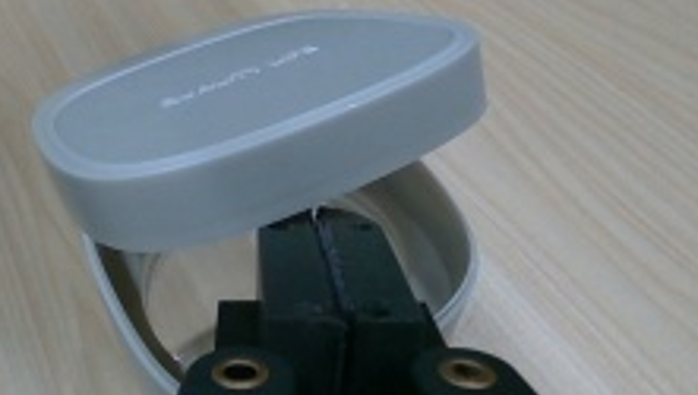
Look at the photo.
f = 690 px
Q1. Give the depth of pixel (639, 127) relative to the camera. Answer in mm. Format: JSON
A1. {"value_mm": 314}

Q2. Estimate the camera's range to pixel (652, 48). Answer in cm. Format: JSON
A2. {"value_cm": 35}

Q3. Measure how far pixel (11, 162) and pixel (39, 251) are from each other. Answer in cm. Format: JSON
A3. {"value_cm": 5}

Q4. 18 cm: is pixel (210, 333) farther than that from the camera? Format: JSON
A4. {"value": true}

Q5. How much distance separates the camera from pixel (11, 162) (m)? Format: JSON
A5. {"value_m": 0.28}

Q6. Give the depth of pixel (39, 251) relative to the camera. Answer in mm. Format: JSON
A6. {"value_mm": 250}

